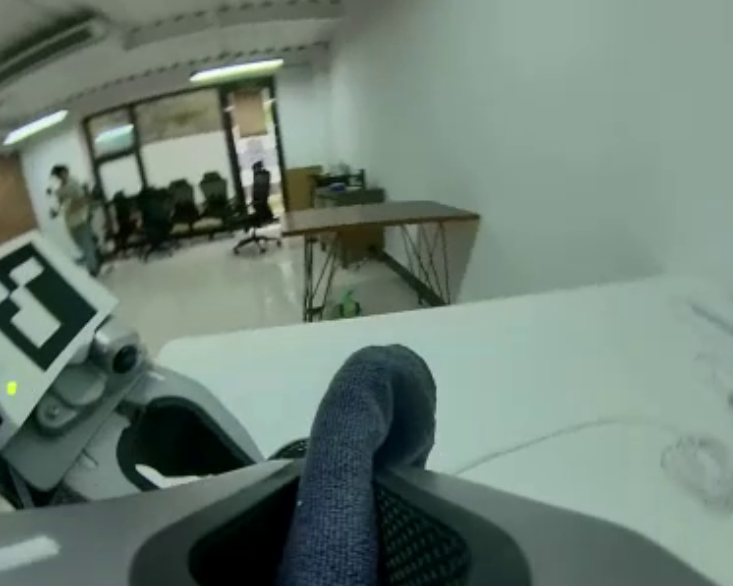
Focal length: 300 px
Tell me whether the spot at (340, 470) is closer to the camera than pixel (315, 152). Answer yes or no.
Yes
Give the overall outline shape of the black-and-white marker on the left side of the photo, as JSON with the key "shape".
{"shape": "square"}
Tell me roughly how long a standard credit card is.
A standard credit card is about 8.6 centimetres long.
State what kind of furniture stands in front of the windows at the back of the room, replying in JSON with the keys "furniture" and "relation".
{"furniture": "office chairs", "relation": "in front of the windows"}
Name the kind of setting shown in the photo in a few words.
An indoor office-like room
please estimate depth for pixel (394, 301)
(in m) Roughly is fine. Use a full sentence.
The camera is separated from pixel (394, 301) by 2.1 metres.
